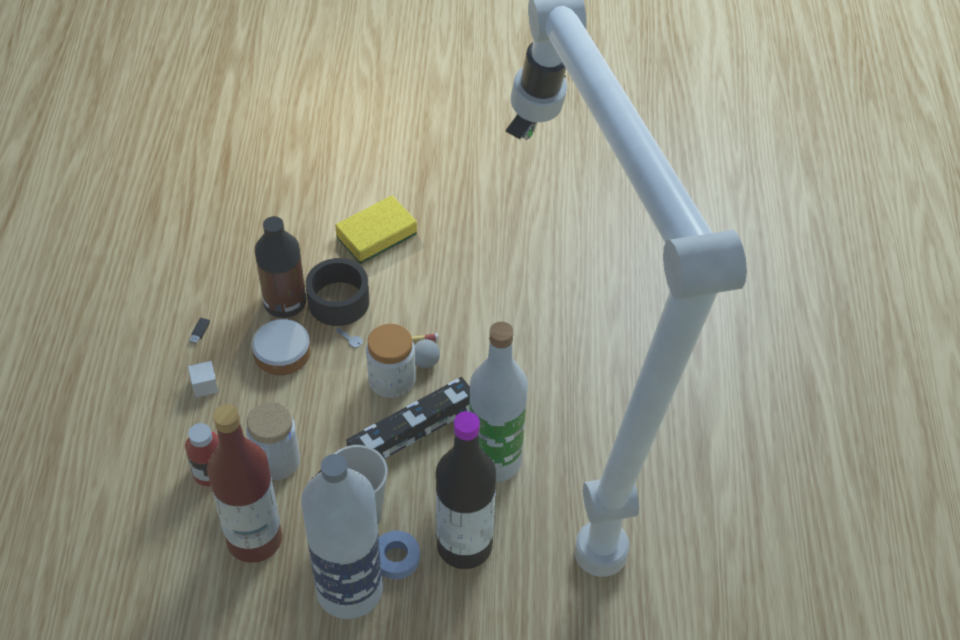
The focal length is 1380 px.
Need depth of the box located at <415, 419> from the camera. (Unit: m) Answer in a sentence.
The box located at <415, 419> has a depth from the camera of 1.95 metres.
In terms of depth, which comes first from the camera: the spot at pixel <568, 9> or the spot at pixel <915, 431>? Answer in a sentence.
From the camera's viewpoint, the closer of the spot at pixel <568, 9> and the spot at pixel <915, 431> is the spot at pixel <568, 9>.
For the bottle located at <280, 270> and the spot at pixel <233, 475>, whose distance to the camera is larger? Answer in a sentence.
In terms of distance to the camera, between the bottle located at <280, 270> and the spot at pixel <233, 475> the larger belongs to the bottle located at <280, 270>.
